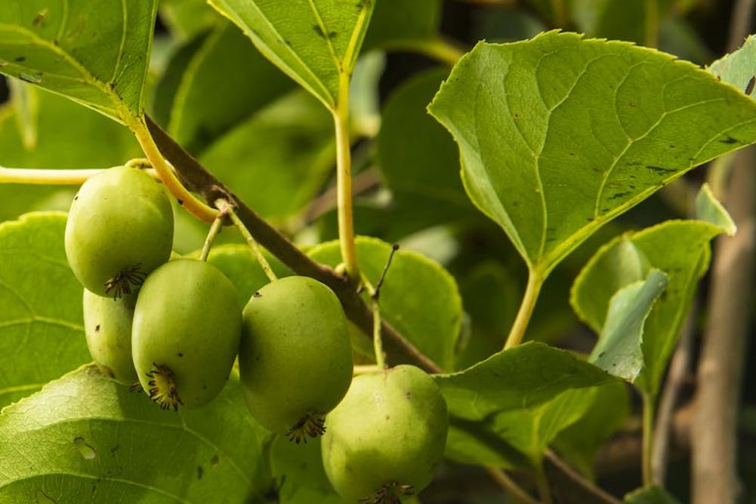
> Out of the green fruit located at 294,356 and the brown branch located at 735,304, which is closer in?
The green fruit is nearer.
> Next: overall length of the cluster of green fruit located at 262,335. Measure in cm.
Best guess, 7.3 centimetres.
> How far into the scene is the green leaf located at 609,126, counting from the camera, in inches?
Around 11.9 inches.
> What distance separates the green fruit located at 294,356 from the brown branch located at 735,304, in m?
The distance is about 0.206 metres.
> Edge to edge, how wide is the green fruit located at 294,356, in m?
Looks like 0.019 metres.
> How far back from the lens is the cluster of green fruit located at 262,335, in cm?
Its depth is about 29.4 centimetres.
